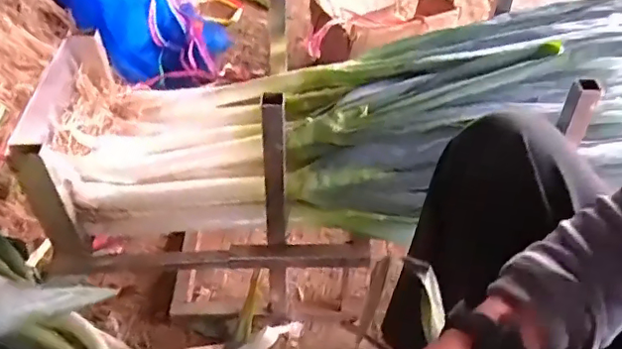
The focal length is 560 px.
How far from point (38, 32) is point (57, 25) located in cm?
5.8

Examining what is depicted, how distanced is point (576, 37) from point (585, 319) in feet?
1.64

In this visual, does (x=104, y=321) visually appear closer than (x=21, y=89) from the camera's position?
Yes

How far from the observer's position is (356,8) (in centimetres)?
143.3

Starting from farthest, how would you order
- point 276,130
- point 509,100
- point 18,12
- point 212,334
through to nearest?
point 18,12 → point 212,334 → point 509,100 → point 276,130

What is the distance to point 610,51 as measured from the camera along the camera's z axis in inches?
30.07

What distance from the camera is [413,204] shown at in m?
0.72

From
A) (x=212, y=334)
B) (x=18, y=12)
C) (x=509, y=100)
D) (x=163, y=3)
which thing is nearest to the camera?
(x=509, y=100)

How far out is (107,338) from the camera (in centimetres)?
79.7

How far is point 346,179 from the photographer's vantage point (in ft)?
2.44

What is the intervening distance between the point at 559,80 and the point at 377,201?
1.037 feet

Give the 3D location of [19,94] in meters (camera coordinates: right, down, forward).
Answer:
(-0.569, -0.154, 1.178)

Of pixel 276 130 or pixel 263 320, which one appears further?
pixel 263 320

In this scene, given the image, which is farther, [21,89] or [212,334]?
[21,89]

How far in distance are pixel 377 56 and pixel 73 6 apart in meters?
0.76

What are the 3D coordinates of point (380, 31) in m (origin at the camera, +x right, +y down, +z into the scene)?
(0.143, -0.289, 1.147)

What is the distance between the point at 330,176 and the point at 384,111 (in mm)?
112

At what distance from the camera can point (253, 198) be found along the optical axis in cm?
78.0

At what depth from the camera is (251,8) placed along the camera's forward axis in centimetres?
152.3

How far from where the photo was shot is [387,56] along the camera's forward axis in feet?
2.69

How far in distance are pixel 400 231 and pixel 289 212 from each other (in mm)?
154

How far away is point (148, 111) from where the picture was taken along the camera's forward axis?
0.87 meters

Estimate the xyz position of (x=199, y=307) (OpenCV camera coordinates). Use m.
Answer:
(-0.170, 0.207, 0.878)
